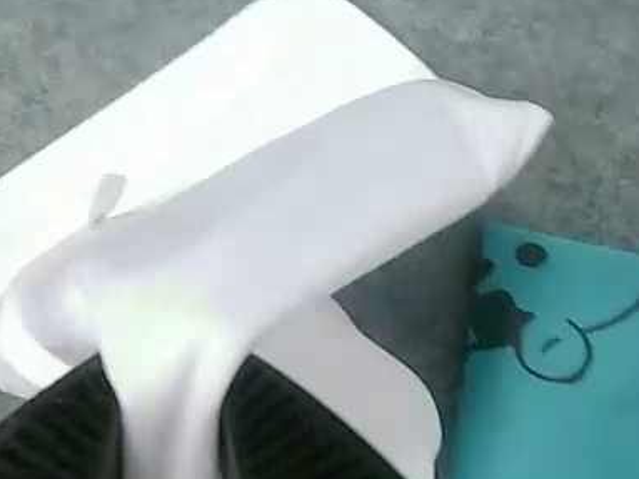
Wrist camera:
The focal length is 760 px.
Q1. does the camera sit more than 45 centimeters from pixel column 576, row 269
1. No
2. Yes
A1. 1.

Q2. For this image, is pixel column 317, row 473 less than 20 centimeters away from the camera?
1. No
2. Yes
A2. 2.

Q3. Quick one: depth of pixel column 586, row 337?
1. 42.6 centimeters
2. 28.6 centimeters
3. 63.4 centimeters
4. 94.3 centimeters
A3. 2.

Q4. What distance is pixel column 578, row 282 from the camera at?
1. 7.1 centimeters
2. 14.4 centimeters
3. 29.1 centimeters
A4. 3.

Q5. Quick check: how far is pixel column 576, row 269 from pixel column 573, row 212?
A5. 2.9 centimeters.

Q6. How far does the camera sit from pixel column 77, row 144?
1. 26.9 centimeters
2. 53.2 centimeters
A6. 1.

